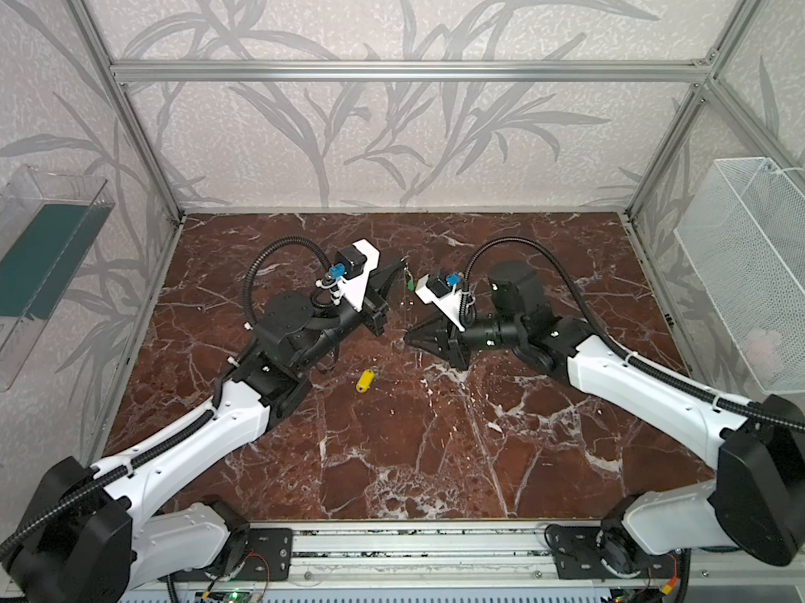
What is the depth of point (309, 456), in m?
0.855
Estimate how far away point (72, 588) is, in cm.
39.7
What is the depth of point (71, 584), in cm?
39.7
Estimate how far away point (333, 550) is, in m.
0.771
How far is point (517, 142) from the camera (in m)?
1.134
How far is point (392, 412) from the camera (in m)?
0.907
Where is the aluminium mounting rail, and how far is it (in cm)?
(363, 556), 76.9 cm
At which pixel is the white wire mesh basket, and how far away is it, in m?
(797, 327), 0.771 m
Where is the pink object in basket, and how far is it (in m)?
(765, 352), 0.745 m
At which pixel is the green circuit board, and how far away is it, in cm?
(239, 597), 71.8 cm
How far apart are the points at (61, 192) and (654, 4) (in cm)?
114.7
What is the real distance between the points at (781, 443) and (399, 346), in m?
0.636
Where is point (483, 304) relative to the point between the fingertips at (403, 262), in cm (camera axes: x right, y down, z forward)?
11.7, 6.1, 0.0
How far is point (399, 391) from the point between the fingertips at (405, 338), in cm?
21.0
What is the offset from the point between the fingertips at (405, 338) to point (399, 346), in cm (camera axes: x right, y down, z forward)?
-0.3, 5.6, 22.8
